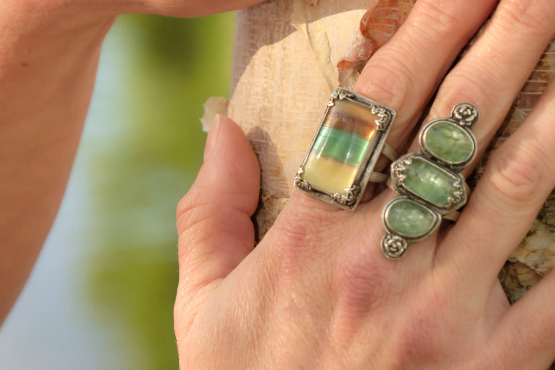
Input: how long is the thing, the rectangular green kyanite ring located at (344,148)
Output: approx. 1.1 inches
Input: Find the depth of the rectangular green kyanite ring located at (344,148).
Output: approx. 17.9 inches
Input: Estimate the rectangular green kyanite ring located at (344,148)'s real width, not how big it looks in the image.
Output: approx. 0.7 inches
